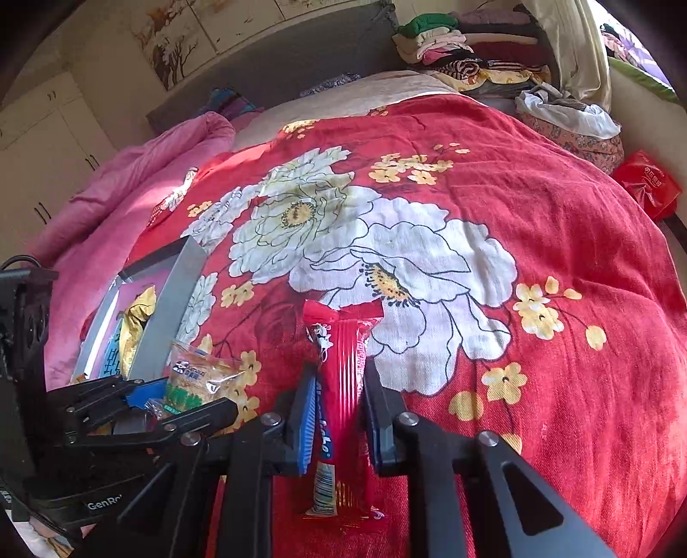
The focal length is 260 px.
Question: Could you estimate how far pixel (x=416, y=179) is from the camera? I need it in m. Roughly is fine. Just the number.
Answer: 0.22

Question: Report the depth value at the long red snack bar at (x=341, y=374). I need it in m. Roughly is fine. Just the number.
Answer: 0.10

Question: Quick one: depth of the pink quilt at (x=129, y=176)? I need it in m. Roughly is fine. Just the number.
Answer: 0.56

